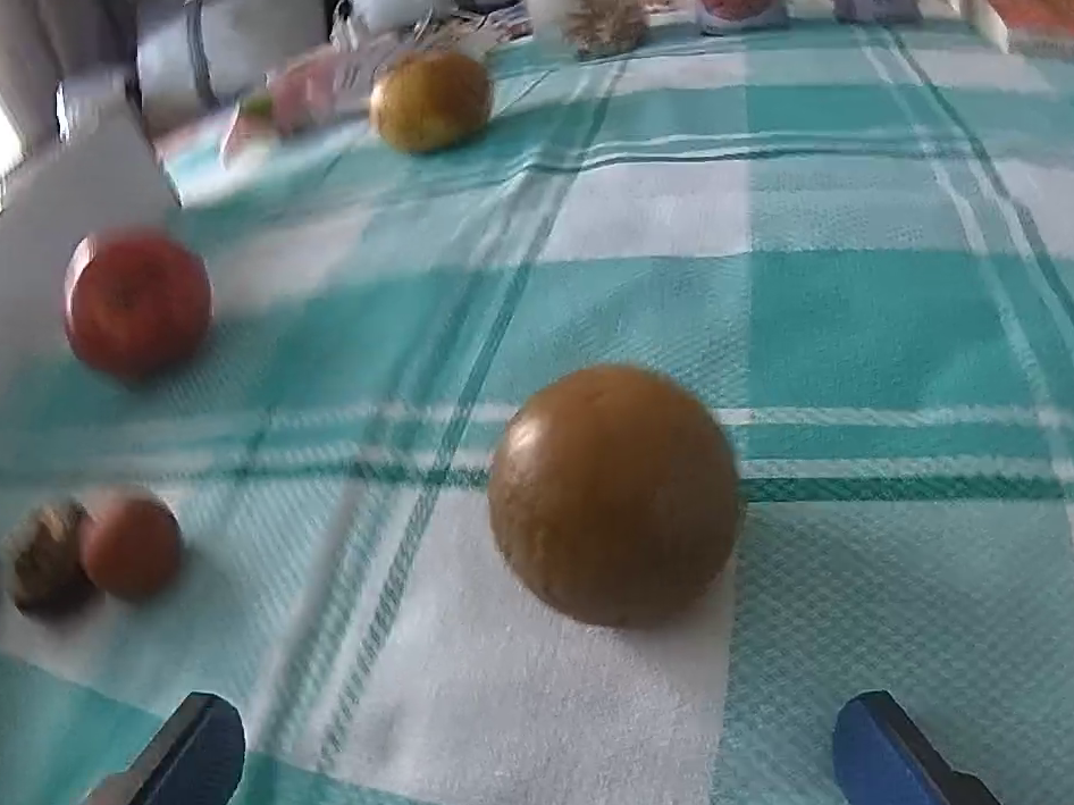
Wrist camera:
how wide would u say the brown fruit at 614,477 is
around 0.05 meters
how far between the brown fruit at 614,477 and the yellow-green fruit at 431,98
around 0.30 meters
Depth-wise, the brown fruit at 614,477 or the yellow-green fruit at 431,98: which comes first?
the brown fruit
